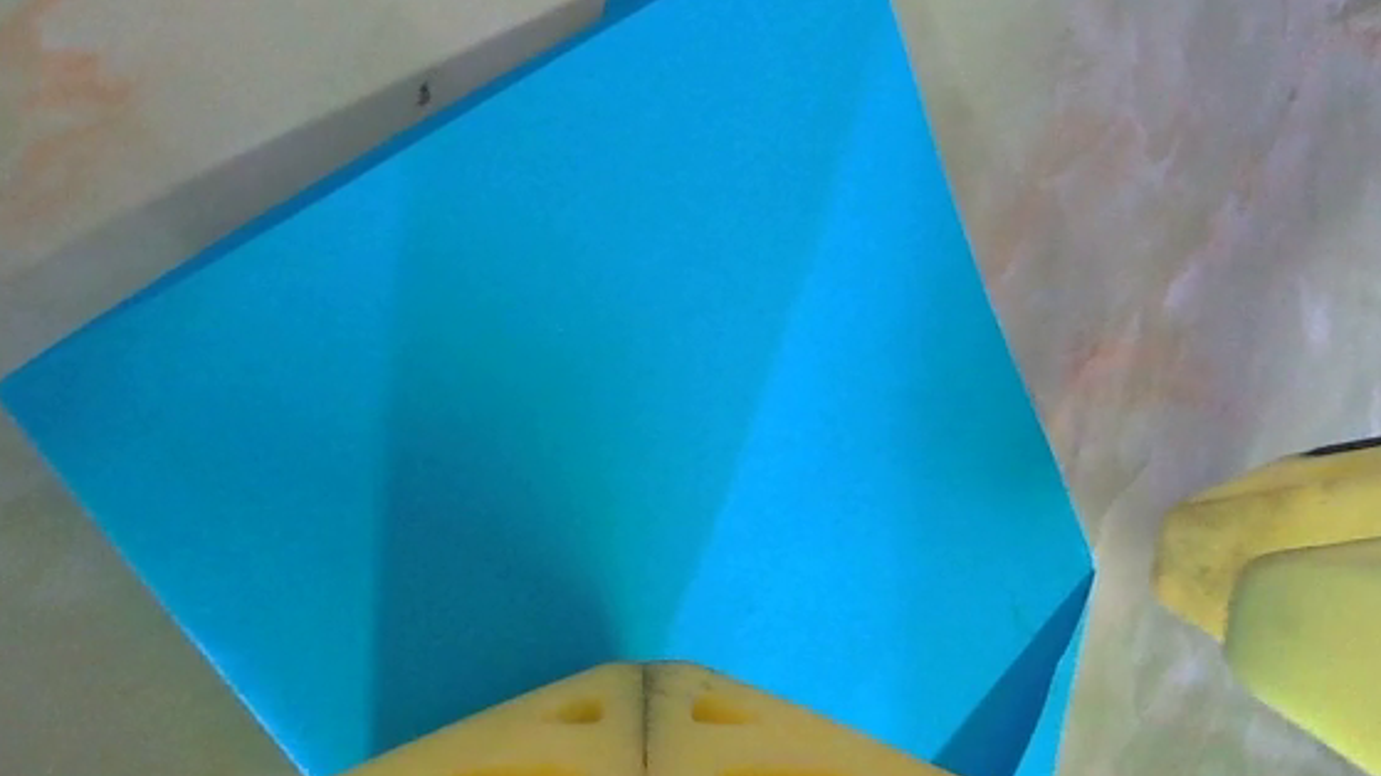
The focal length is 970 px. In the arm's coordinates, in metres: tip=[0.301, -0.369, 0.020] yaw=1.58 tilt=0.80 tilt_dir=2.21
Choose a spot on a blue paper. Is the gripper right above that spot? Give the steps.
Blue paper: at (626, 366)
Spot straight below the gripper: (634, 645)
Offset right in the picture ≈ -0.001 m
Offset up in the picture ≈ 0.028 m
Picture right, in the arm's axes = (cos(yaw), sin(yaw)) = (cos(1.58), sin(1.58)) = (-0.009, 1.000)
Picture up, in the arm's axes = (-sin(yaw), cos(yaw)) = (-1.000, -0.009)
Move = offset right × picture right + offset up × picture up = -0.001 × (-0.009, 1.000) + 0.028 × (-1.000, -0.009) = (-0.028, -0.001) m
Goal = tip + move = (0.301, -0.369) + (-0.028, -0.001) = (0.273, -0.370) m
Distance to move = √((-0.028)² + (-0.001)²) = 0.028 m
Lined up (within 0.02 m)? 0.028 ≥ 0.02, so no
